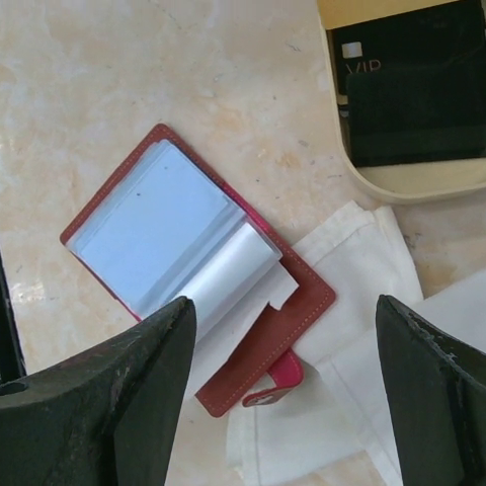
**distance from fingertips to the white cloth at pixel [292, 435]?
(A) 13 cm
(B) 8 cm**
(A) 13 cm

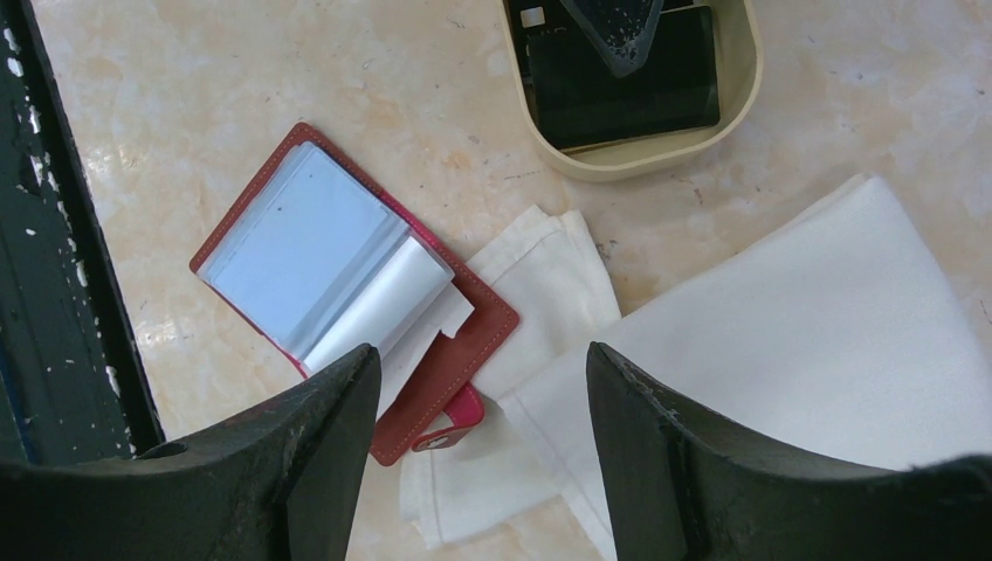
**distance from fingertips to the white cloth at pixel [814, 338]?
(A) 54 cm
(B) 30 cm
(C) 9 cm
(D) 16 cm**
(D) 16 cm

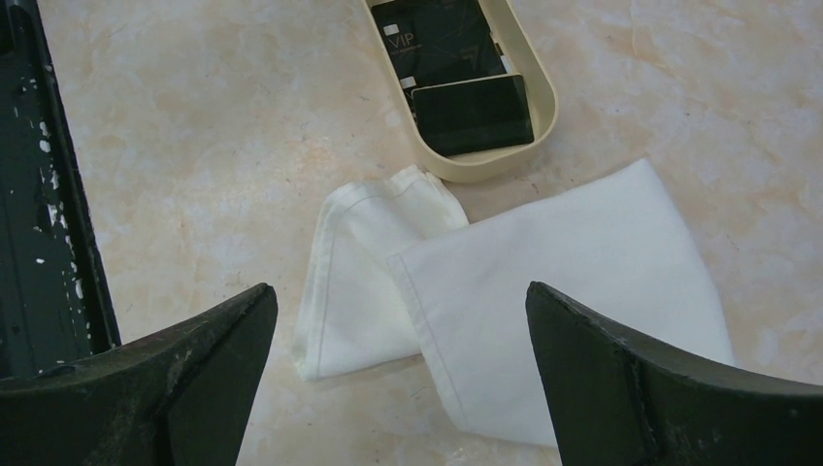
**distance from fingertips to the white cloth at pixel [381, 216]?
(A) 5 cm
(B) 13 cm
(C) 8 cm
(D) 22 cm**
(B) 13 cm

